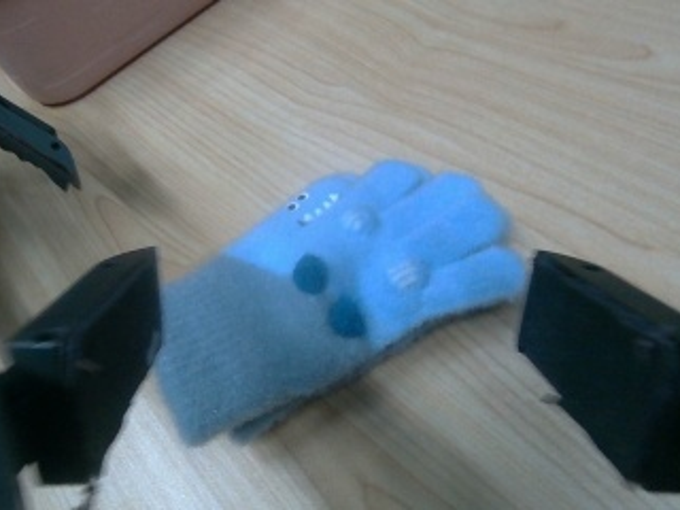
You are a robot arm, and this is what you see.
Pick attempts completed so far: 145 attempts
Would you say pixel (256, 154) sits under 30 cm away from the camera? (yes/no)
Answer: Yes
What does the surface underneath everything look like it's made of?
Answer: Light wood or wood-grain laminate
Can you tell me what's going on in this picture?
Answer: A fuzzy blue glove with a little cartoon face lies on a light wooden surface between the dark jaws of a gripper, with a pinkish-brown object in the top left corner.
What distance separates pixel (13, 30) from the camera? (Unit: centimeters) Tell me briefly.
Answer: About 22.8 cm.
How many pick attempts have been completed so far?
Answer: 145 attempts
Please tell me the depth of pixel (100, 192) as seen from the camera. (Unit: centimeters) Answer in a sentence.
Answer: I'd estimate 23.1 cm.
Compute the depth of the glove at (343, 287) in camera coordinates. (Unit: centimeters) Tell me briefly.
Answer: 16.0 cm from the camera.
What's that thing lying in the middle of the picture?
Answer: It's a fuzzy blue glove with a small face on it.
